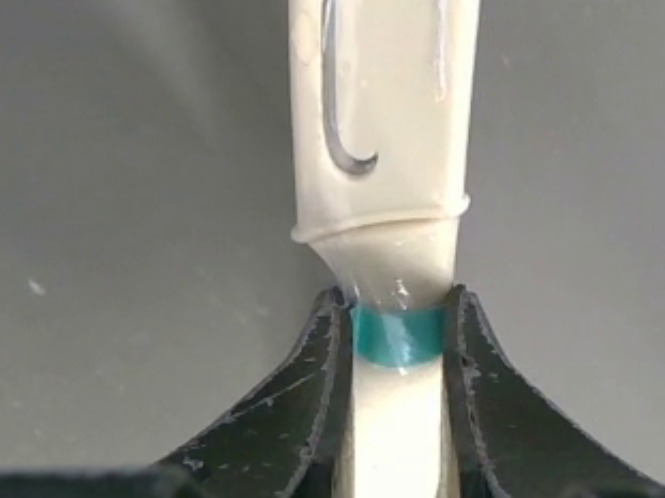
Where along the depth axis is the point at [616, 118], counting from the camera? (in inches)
7.0 inches
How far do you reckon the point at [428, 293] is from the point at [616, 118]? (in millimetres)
73 millimetres
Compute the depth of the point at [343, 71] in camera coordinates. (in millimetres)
114 millimetres
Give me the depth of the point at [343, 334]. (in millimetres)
122 millimetres
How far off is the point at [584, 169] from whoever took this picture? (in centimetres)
18.0 centimetres
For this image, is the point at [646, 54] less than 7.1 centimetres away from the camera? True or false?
False
